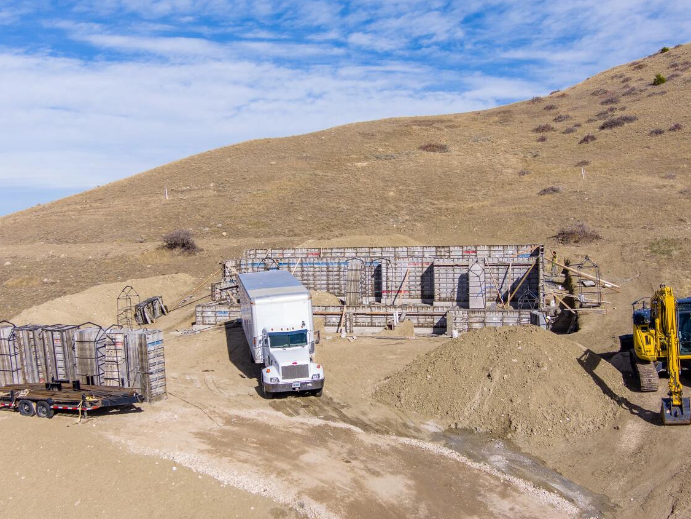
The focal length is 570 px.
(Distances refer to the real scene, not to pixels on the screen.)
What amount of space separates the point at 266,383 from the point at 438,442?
17.1 feet

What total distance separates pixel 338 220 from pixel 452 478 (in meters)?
36.9

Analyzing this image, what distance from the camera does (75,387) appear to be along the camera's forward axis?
14841 mm

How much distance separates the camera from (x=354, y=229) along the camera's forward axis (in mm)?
45706

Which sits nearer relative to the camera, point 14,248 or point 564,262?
point 564,262

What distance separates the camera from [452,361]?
17.7 metres

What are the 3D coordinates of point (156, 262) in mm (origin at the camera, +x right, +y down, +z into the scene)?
(-12846, 230, 38205)

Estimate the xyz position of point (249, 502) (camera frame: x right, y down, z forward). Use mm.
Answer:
(-1855, 4655, 10788)

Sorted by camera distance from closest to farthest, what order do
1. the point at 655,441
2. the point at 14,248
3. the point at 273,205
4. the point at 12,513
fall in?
the point at 12,513 → the point at 655,441 → the point at 14,248 → the point at 273,205

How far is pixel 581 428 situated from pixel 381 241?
25489 millimetres

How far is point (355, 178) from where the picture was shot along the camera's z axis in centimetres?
5936

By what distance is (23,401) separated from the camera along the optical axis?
47.1 feet

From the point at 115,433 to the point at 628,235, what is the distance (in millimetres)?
35883

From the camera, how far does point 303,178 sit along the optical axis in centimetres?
5995

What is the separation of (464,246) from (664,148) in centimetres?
3725

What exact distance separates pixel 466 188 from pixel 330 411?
41.8 metres

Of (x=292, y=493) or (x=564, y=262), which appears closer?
(x=292, y=493)

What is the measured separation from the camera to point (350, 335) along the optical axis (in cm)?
2344

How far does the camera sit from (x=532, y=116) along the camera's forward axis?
256ft

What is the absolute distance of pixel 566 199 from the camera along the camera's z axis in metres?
47.3

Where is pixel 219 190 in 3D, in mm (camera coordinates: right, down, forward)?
(-12806, -7017, 57302)

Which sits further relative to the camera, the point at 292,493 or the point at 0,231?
the point at 0,231

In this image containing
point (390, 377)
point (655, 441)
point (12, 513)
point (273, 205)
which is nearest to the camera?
point (12, 513)
